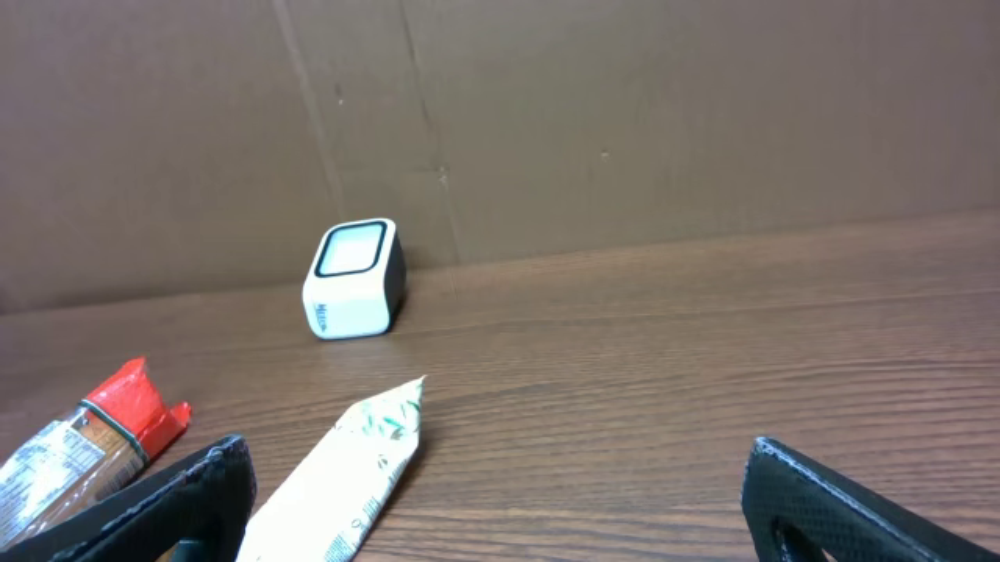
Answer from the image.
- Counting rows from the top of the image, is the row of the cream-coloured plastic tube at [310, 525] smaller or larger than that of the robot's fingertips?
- larger
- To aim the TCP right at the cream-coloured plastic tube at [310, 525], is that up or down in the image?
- down
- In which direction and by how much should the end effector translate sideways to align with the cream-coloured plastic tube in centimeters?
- left: 10.4 cm
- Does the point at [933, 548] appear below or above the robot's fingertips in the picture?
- below
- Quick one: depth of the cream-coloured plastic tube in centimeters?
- 27.9 cm
